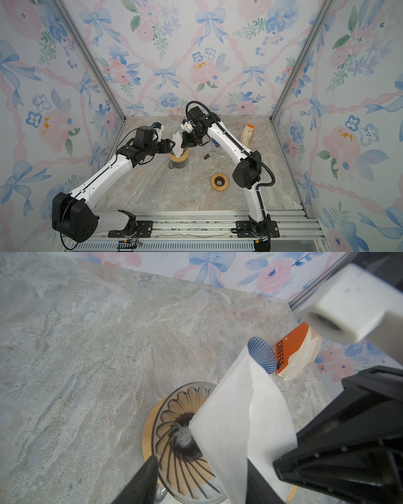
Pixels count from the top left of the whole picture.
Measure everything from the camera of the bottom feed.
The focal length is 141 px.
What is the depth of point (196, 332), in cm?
39.5
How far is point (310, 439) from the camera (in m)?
0.100
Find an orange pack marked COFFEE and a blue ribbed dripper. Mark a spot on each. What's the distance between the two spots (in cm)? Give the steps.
Orange pack marked COFFEE: at (292, 352), depth ≈ 43.4 cm
Blue ribbed dripper: at (261, 354), depth ≈ 38.2 cm
Offset in the image plane ≈ 12.0 cm
Depth offset = 43.4 - 38.2 = 5.2 cm
Distance = sqrt(offset in the image plane^2 + depth offset^2) = sqrt(12.0^2 + 5.2^2) = 13.1 cm
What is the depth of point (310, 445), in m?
0.098
